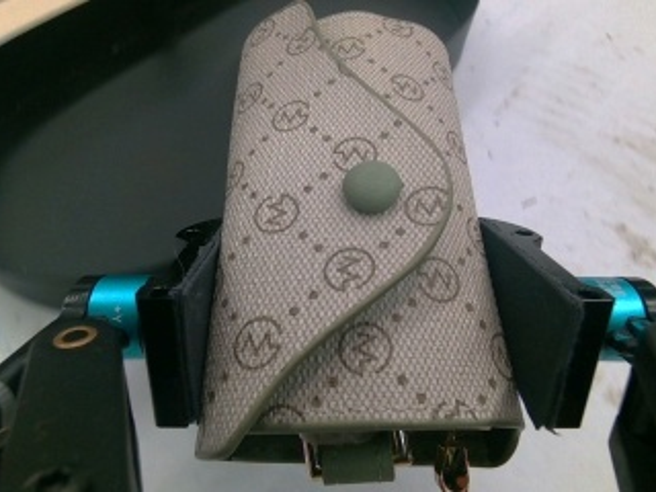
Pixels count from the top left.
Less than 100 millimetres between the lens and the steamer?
not visible
Locate a beige monogram key pouch and estimate the distance from the camera (millimeters).
column 345, row 247, 70 millimetres
